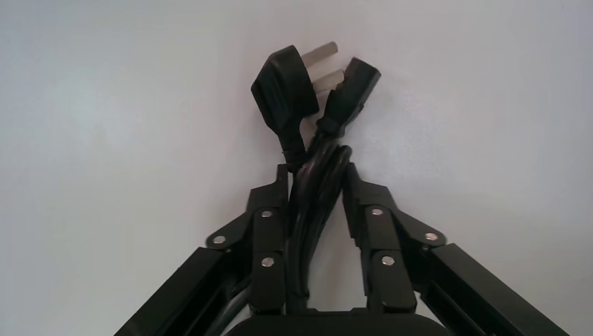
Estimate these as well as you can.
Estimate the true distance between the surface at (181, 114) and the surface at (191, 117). Around 0.7 cm.
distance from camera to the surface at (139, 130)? Around 19.6 cm.
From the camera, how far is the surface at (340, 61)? Around 18.5 cm.
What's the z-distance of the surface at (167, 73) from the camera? Around 19.1 cm.
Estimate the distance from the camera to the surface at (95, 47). Around 19.1 cm.
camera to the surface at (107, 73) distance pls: Around 19.3 cm.
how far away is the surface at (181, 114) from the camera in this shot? Around 19.4 cm.
